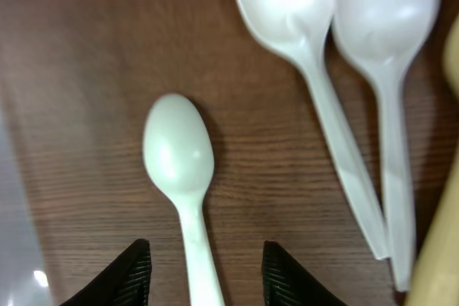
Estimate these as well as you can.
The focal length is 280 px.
Input: Turn the picture upside down. Is the white spoon @ (178, 155) now to the right or left of the thin white utensil @ (381, 26)?
Output: right
Input: To push the white spoon @ (178, 155) toward the thin white utensil @ (381, 26), which side of the white spoon @ (178, 155) does my hand go on, right or left, from the camera's view?
Output: left
Input: Using the usual image convention with the origin at the top-left corner, which has a smaller row index: the thin white utensil @ (381, 26) or the white spoon @ (178, 155)?
Output: the thin white utensil
